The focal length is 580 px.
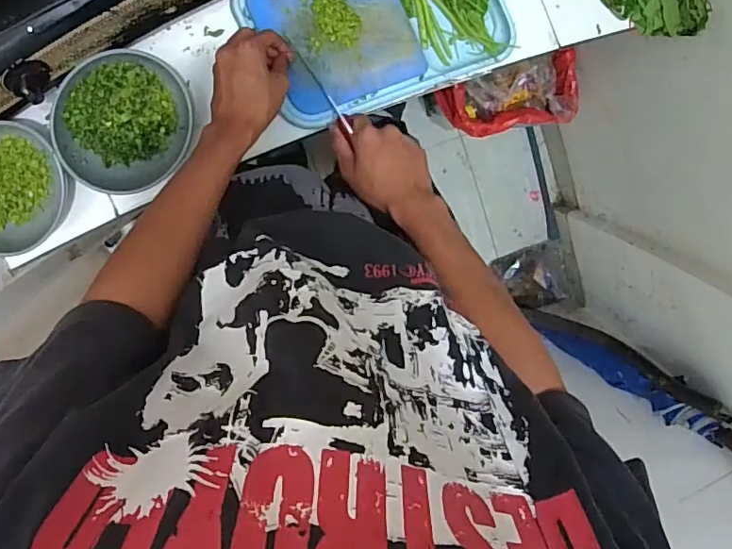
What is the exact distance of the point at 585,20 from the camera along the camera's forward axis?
0.695 meters

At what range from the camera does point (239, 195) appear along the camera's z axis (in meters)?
0.575

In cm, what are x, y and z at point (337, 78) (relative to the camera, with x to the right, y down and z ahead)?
(-2.5, -22.4, 63.9)

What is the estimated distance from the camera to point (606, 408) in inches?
45.16

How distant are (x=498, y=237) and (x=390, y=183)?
42.65 inches

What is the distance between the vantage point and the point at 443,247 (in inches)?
20.95

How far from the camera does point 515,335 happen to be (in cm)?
47.1

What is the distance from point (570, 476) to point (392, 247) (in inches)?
8.71

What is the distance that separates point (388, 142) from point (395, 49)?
0.129 meters

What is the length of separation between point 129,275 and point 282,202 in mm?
194

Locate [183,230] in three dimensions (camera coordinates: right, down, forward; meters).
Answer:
(-0.146, -0.037, 0.453)

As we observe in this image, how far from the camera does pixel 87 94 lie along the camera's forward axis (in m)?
0.578

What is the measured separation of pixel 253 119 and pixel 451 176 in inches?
43.17

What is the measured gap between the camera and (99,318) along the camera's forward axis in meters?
0.377

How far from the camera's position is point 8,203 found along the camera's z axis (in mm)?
613

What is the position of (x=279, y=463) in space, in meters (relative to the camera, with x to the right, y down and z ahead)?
(-0.038, 0.086, 0.252)

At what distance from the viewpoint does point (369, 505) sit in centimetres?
24.1

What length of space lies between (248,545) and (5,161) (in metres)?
0.599
